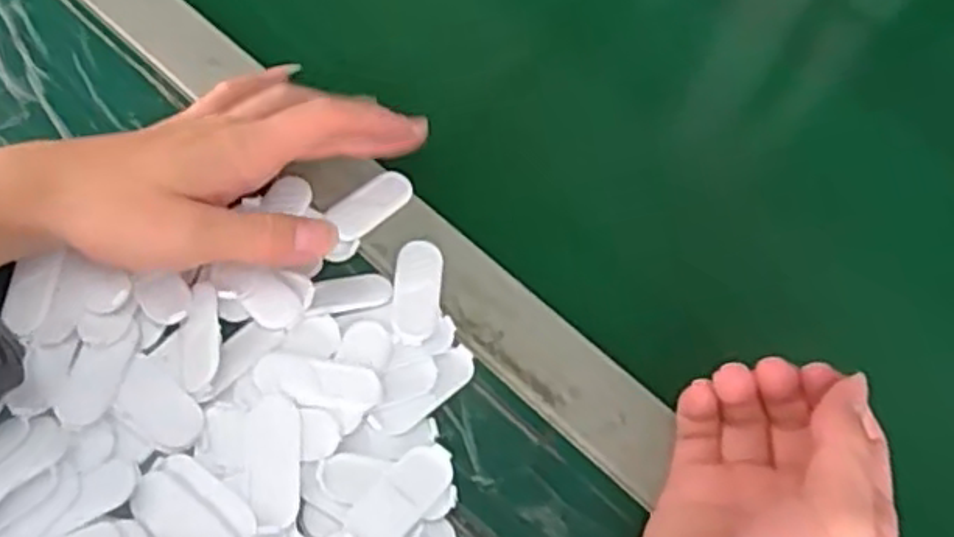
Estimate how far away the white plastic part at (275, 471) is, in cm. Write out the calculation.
Edge pixels: (271, 395), (271, 530)
Physical span ≈ 5.0 cm
Apparent span = 530 − 395 = 135 px
Focal length ≈ 870 px
Depth = focal length × physical span / apparent span = 870 × 5.0 / 135 = 32.2 cm
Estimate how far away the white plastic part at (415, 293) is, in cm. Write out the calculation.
Edge pixels: (418, 240), (414, 346)
Physical span ≈ 4.5 cm
Apparent span = √((418 − 414)² + (346 − 240)²) = 106 px
Depth = focal length × physical span / apparent span = 870 × 4.5 / 106 = 36.9 cm
